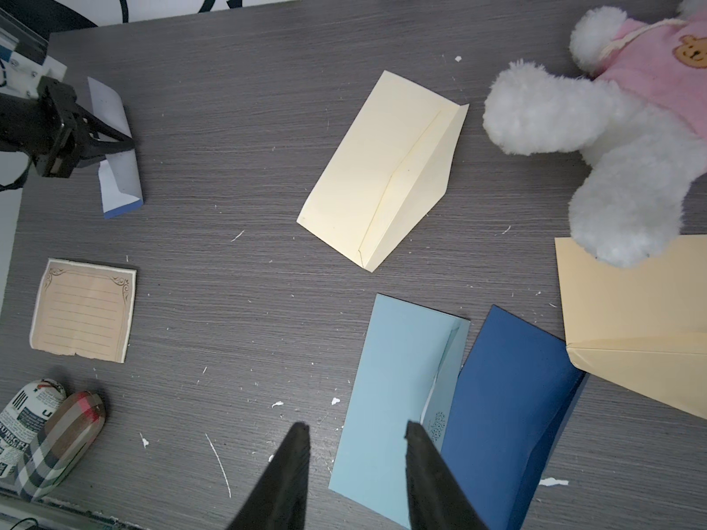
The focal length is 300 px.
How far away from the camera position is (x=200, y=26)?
0.48 metres

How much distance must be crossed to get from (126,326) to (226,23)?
0.45 metres

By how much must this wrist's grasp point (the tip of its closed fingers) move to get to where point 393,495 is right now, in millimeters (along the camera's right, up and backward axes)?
(42, -185, -228)

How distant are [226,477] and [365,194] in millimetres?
377

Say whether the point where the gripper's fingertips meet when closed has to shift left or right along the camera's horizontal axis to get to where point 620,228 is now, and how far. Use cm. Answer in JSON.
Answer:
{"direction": "right", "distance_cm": 19.3}

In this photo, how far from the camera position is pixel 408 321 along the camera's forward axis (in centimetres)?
34.1

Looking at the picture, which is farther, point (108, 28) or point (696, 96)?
point (108, 28)

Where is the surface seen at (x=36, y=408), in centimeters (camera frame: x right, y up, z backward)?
(-44.0, -18.6, -42.3)

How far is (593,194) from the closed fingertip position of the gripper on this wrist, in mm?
251

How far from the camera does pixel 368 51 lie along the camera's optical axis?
1.320 feet

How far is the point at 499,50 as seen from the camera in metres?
0.36

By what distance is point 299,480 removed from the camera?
0.08 m

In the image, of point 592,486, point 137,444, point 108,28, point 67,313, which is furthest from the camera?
point 108,28

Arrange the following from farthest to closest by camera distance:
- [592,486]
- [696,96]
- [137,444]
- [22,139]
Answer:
[137,444], [22,139], [592,486], [696,96]

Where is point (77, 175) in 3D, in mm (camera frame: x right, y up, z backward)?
(-449, 136, -499)

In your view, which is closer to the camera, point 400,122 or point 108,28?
point 400,122

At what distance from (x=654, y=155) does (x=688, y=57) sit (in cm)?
9.0

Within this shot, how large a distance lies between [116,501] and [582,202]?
25.36 inches

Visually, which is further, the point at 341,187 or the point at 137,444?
the point at 137,444

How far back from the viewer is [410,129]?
37.2cm

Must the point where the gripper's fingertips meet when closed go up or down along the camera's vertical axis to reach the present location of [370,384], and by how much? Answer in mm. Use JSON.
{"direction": "down", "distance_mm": 79}

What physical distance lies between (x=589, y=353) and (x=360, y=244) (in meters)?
0.26

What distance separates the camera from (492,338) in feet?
1.04

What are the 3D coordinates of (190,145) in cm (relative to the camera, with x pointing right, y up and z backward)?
(-24.4, 16.8, -45.4)

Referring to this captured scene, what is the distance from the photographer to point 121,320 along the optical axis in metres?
0.44

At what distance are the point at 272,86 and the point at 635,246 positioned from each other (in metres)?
0.45

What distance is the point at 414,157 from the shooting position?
364 mm
